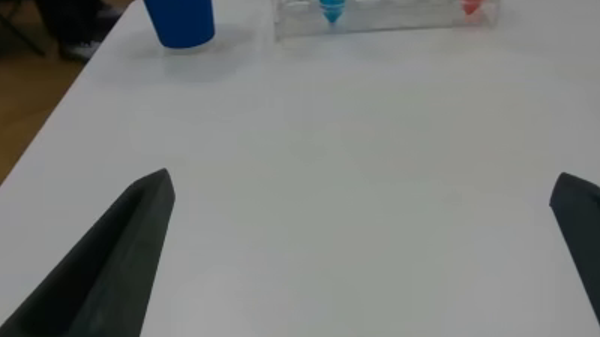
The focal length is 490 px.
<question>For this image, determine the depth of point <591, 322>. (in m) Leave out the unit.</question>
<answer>0.238</answer>
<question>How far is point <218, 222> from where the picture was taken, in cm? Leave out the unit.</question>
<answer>32.2</answer>
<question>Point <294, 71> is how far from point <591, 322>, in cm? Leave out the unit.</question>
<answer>33.2</answer>
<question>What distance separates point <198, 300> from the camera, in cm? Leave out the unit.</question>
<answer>27.4</answer>
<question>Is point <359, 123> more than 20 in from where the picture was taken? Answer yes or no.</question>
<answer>No.</answer>
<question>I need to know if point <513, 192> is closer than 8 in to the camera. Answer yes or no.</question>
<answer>No.</answer>
